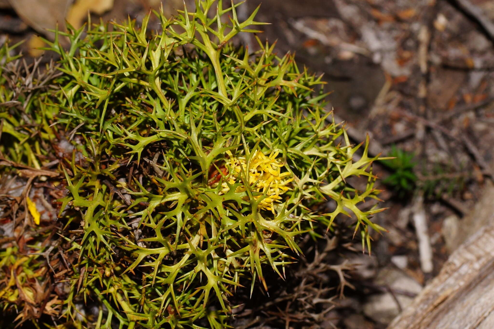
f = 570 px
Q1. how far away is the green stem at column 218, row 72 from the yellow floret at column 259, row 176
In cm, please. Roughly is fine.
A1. 4 centimeters

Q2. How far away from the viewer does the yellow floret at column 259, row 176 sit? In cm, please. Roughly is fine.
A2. 20 centimeters

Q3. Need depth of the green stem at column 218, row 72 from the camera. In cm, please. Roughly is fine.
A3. 21 centimeters

